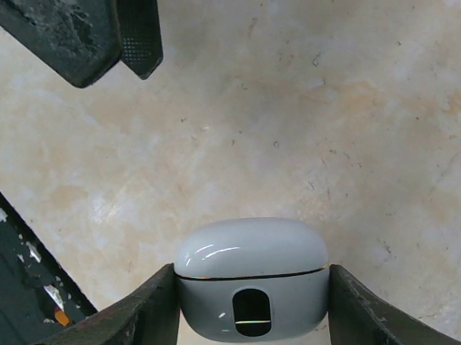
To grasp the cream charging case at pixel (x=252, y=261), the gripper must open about 4.9 centimetres.
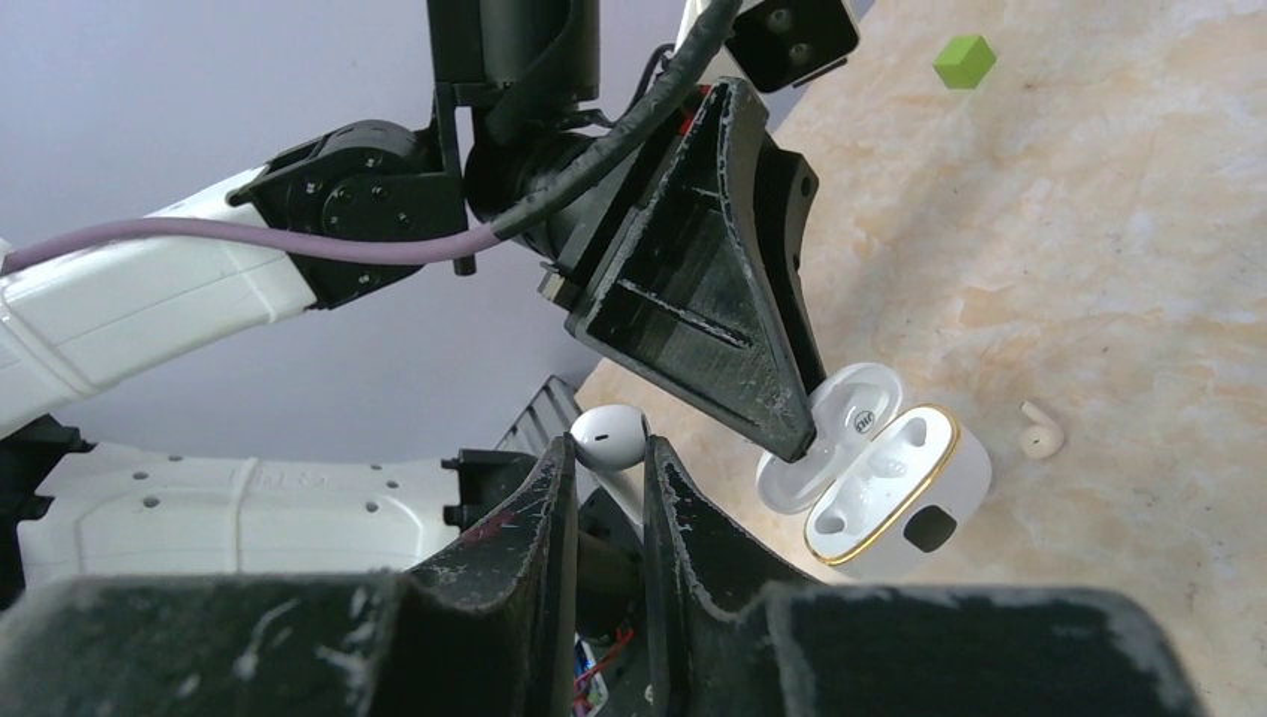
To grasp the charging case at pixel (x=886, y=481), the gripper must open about 4.7 centimetres.
